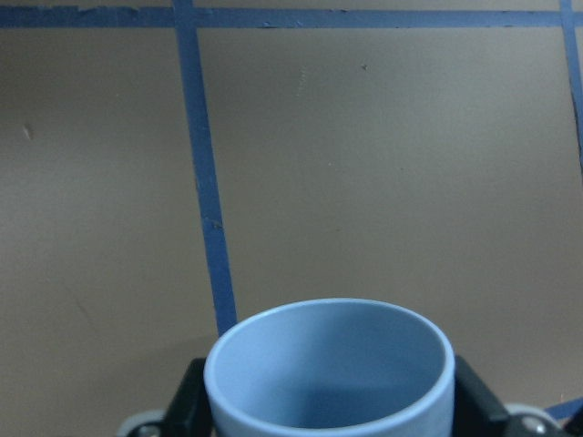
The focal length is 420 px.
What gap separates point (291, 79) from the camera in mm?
214

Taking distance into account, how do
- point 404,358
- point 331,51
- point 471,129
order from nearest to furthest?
point 404,358
point 331,51
point 471,129

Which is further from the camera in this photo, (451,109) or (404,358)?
(451,109)

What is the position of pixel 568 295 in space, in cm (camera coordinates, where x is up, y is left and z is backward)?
(-4.7, -17.1, -26.1)

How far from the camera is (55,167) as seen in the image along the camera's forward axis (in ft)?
0.60

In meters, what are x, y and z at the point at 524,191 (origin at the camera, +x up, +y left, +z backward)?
(0.017, -0.139, -0.253)

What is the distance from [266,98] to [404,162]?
0.269 ft

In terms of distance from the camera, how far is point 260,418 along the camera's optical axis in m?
0.15

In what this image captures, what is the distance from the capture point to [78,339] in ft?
0.61

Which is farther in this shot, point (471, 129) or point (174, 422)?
point (471, 129)

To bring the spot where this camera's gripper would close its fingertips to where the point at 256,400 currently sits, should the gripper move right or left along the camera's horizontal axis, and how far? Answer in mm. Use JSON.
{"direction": "left", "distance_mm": 25}

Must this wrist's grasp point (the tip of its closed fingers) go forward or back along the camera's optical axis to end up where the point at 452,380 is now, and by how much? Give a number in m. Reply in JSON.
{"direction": "back", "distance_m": 0.026}

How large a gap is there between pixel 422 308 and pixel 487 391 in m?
0.11

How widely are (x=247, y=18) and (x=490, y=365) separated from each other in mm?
232

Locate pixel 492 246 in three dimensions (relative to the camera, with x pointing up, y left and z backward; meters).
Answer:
(-0.015, -0.116, -0.246)

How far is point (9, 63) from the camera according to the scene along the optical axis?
0.18 meters

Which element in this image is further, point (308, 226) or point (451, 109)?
point (451, 109)

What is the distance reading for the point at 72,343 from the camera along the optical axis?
0.607 ft

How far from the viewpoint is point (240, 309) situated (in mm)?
205

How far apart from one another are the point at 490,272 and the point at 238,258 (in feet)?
0.48

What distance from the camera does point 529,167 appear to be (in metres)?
0.25

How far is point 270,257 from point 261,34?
0.365ft

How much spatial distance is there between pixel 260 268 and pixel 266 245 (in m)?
0.01

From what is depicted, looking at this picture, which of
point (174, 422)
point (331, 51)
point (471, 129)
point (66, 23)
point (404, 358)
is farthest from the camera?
point (471, 129)

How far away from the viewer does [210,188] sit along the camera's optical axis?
0.20 m

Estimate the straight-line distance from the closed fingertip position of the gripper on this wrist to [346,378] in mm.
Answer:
9

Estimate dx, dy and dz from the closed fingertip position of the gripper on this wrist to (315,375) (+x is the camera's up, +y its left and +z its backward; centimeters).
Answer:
(-0.2, 0.3, -0.2)
